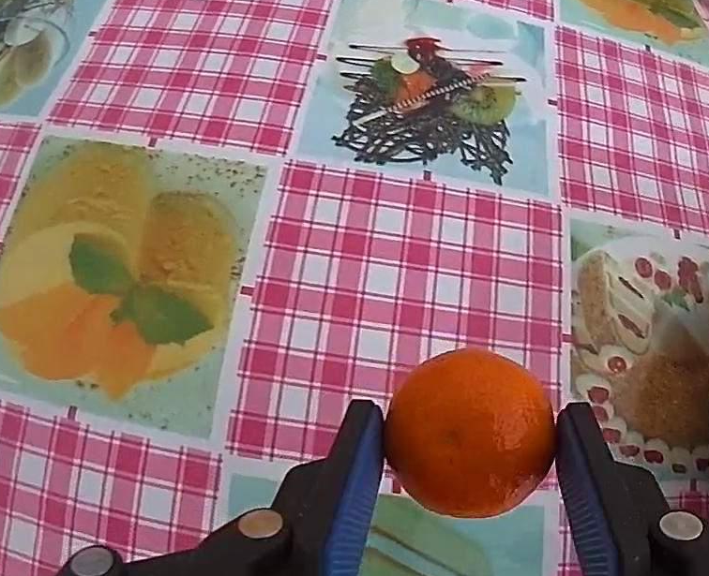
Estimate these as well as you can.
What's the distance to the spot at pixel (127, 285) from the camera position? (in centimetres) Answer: The camera is 21.6 centimetres from the spot at pixel (127, 285).
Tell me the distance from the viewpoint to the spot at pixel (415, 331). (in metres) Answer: I'd estimate 0.218 metres.
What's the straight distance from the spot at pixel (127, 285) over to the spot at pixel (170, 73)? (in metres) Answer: Looks like 0.109 metres.
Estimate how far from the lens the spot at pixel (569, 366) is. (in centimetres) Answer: Somewhere near 21.6 centimetres.
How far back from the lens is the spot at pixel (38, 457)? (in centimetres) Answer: Looks like 18.8 centimetres.
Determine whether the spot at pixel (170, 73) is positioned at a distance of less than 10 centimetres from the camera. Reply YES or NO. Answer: NO.
